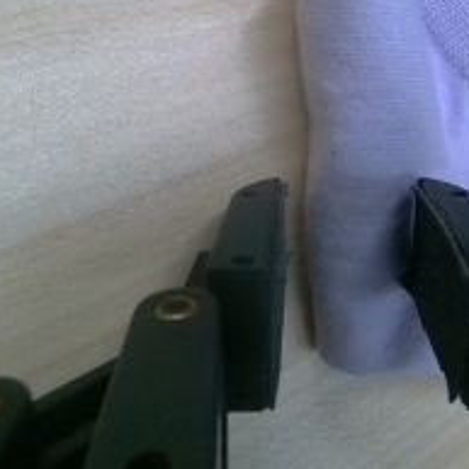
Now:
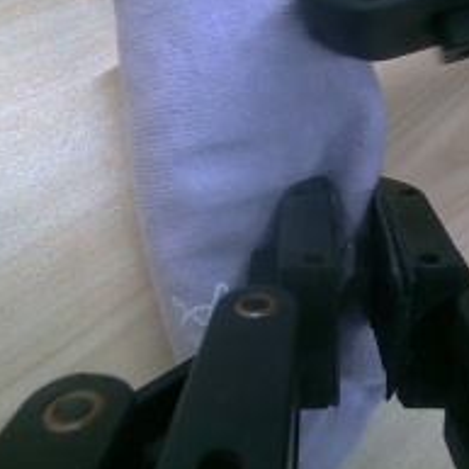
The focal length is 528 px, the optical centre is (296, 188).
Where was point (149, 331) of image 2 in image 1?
hidden
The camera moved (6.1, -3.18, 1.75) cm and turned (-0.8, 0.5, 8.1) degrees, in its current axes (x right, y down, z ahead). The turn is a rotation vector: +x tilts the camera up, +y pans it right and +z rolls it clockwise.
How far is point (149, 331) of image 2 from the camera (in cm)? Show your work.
In image 1: hidden, so can't triangulate
Depth by eye ≈ 11.1 cm
